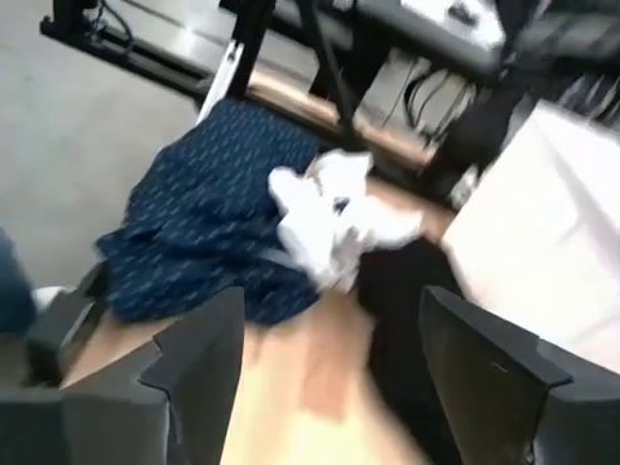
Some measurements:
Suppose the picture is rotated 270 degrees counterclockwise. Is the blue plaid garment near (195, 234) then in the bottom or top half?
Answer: top
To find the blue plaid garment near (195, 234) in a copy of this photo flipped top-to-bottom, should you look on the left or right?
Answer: left
